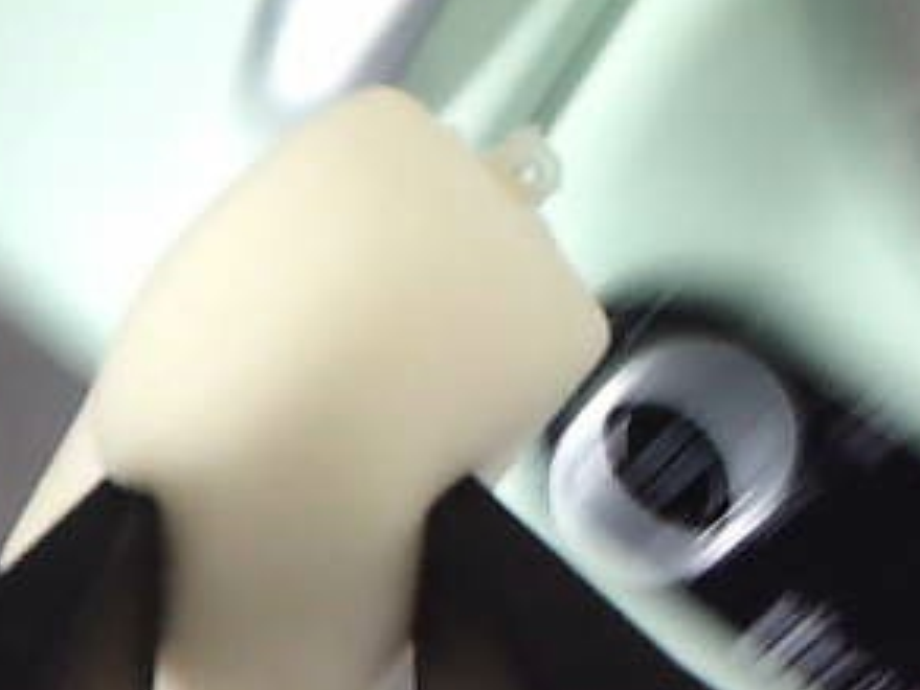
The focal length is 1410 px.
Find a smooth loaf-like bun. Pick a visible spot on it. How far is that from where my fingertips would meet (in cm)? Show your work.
Where the fingertips would meet: at (290, 498), depth ≈ 12.3 cm
Smooth loaf-like bun: at (368, 321), depth ≈ 11.1 cm
Ahead = object depth - fingertip depth = 11.1 - 12.3 = -1.2 cm
Right of the fingertips ≈ 0.6 cm
Down from the fingertips ≈ -1.7 cm
Straight-line distance = √(ahead² + right² + down²) = √((-1.2)² + 0.6² + (-1.7)²) = 2.2 cm
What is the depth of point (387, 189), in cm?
11.7
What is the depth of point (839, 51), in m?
0.227
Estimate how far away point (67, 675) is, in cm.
8.7
